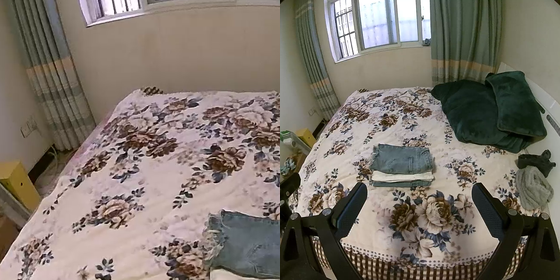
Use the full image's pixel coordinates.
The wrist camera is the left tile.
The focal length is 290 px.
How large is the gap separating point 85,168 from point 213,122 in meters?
0.644

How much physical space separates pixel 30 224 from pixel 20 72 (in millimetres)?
1482

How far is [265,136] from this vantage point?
1.166 m

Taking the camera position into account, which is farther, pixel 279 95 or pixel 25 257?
pixel 279 95

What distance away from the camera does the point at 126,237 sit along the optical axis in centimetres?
86.5

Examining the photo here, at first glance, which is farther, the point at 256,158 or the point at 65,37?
the point at 65,37

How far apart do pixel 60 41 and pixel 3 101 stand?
23.75 inches

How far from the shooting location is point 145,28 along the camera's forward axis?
1.844 metres

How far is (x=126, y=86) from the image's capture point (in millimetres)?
2117

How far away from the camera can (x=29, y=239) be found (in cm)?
102.3

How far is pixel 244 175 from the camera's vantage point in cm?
99.1

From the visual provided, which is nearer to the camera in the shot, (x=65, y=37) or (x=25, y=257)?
(x=25, y=257)

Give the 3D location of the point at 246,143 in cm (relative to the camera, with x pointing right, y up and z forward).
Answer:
(45.0, -0.4, 115.7)

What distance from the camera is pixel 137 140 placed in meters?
1.361

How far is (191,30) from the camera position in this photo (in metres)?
1.738

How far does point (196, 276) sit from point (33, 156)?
196.0 cm

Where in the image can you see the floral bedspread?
(189, 181)

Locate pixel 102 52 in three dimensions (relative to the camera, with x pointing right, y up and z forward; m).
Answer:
(-0.291, 0.654, 2.040)
